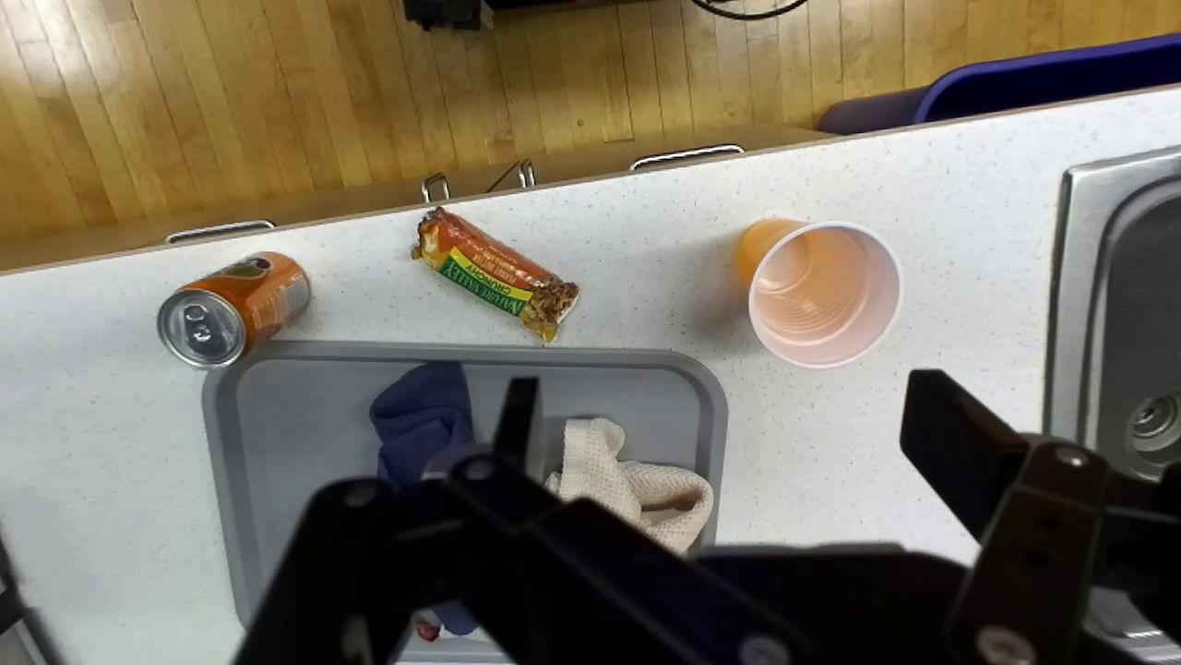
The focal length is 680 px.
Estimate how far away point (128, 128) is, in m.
1.271
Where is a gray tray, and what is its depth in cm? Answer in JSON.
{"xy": [292, 437], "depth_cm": 55.1}
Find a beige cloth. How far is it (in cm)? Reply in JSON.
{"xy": [658, 495], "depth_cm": 55.8}
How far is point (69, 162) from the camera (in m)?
1.293
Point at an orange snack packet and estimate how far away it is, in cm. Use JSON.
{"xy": [465, 255], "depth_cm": 48.8}
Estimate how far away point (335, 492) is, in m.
0.107
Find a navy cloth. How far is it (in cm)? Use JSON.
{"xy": [420, 412], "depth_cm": 53.0}
